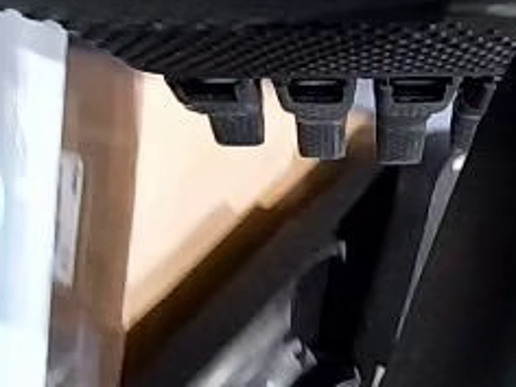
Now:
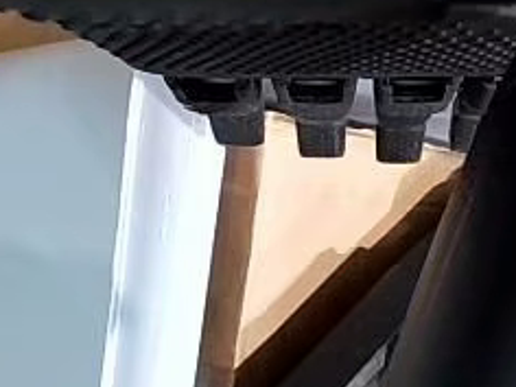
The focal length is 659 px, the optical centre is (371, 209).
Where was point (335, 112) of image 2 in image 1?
on the gripper
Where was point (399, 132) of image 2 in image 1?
on the gripper
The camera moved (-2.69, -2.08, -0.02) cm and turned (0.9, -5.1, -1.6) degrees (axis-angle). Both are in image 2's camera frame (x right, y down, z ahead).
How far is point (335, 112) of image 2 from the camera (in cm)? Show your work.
Match in image 1: it moves with the camera, so can't triangulate
Estimated depth ≈ 16.7 cm
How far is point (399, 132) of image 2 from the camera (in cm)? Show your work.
Match in image 1: it moves with the camera, so can't triangulate
Estimated depth ≈ 16.9 cm
